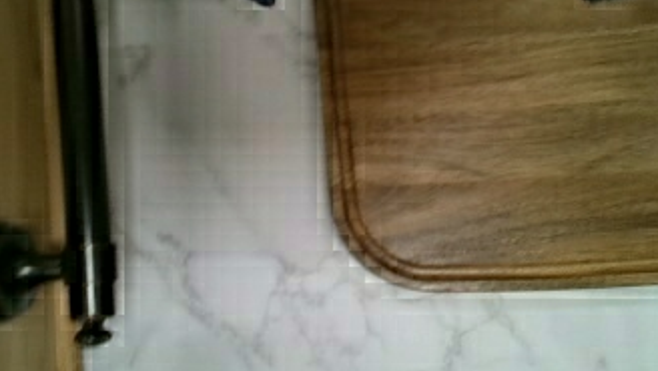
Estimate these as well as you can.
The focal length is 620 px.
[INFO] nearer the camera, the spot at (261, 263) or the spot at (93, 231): the spot at (93, 231)
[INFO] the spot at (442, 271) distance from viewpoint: 37.0 cm
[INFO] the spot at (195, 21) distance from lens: 39.6 cm
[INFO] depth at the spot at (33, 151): 34.6 cm
